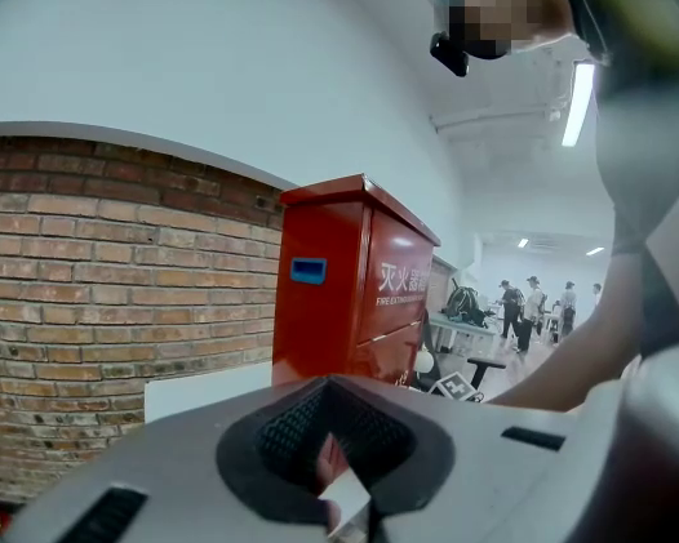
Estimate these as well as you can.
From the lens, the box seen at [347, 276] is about 253 mm away.
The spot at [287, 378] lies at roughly 321 mm from the camera.
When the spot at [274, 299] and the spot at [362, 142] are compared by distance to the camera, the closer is the spot at [274, 299].
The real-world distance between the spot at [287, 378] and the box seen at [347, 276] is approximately 228 mm.
